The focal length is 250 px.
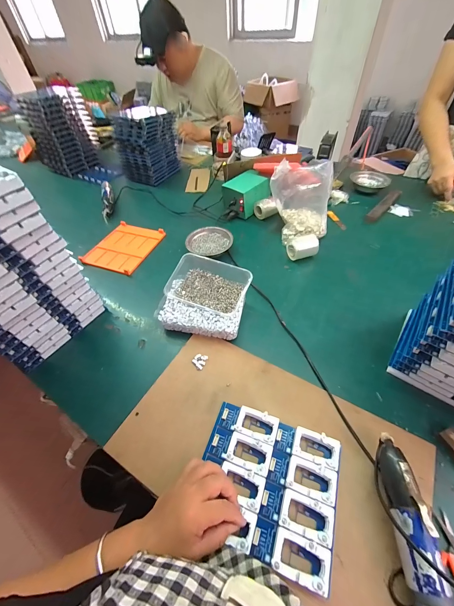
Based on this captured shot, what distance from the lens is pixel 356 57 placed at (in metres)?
1.54

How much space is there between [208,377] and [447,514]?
37.5 cm

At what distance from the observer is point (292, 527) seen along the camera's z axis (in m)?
0.30

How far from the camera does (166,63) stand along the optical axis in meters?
1.08

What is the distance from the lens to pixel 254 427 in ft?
1.30

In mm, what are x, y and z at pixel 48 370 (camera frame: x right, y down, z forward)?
(-365, 138, 501)

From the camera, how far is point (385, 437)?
0.35m

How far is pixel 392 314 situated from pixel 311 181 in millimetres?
415

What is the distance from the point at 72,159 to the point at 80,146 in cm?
6.4

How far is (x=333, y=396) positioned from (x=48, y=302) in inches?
21.27

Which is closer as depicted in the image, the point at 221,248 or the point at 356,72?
the point at 221,248

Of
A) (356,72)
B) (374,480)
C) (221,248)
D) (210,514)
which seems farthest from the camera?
(356,72)

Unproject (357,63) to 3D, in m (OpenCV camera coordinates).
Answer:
(0.832, -1.529, 1.562)

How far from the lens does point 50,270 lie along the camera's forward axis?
429mm

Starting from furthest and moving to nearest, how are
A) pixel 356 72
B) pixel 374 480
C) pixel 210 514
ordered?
pixel 356 72 → pixel 374 480 → pixel 210 514

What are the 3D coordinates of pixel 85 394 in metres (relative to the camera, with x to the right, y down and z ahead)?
(-0.284, 0.182, 0.491)

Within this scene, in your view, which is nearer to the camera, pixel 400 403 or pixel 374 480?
pixel 374 480

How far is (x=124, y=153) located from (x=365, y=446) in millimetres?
1127

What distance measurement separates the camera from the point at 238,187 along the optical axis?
0.75 m

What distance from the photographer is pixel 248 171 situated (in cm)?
78.0

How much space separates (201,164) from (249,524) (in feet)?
3.81

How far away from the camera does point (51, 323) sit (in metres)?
0.48

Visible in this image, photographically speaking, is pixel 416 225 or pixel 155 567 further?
pixel 416 225
